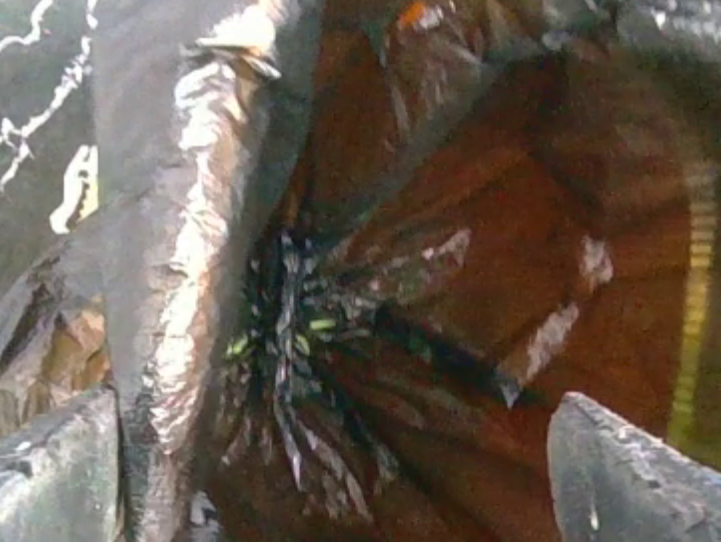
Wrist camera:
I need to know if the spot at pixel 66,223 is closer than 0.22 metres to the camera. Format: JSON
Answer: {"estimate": false}
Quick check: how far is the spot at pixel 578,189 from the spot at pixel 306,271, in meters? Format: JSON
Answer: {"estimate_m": 0.149}
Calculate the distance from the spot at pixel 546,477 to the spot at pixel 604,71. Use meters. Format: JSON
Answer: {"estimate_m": 0.173}
